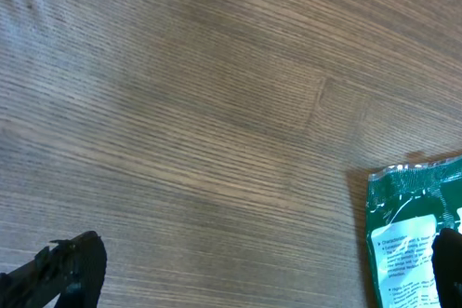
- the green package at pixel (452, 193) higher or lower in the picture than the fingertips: Higher.
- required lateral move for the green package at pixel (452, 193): Right.
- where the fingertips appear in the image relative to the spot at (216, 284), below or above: Above.
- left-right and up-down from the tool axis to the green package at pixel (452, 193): 133 mm right, 62 mm down.
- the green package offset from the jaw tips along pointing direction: 115 mm.
